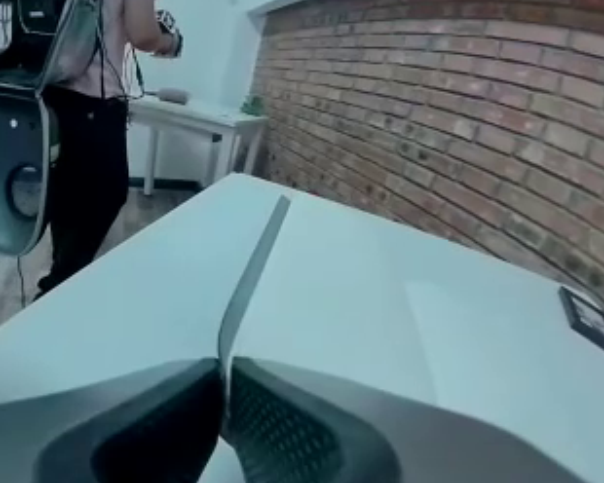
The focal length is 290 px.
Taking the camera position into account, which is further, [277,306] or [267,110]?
[267,110]

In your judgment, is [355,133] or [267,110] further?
[267,110]

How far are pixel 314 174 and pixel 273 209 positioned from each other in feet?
3.16

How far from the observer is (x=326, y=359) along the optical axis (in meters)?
0.21

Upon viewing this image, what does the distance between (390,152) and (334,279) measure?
0.82m

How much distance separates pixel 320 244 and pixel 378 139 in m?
0.81

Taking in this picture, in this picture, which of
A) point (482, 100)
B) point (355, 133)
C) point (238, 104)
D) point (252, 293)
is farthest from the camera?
point (238, 104)

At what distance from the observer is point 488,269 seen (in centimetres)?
46.6

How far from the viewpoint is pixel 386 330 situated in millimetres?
259

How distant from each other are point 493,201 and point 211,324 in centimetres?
79.0

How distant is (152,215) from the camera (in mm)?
1759

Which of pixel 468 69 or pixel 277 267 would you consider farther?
pixel 468 69

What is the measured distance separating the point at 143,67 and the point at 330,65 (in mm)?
1274

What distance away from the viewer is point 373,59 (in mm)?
1023

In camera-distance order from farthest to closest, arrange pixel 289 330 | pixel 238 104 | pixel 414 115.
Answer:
pixel 238 104 > pixel 414 115 > pixel 289 330

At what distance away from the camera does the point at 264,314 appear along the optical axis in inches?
8.96

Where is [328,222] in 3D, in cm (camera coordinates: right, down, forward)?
(3.9, -2.7, 43.5)

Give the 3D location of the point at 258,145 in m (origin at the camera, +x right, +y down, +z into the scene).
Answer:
(-0.253, -0.587, 1.707)

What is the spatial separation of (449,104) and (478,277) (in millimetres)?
620

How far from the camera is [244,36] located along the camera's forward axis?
1.74 metres

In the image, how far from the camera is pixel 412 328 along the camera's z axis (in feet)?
0.89

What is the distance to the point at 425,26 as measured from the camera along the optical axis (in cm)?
82.4

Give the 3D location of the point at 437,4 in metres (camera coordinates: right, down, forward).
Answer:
(0.479, -0.738, 0.775)
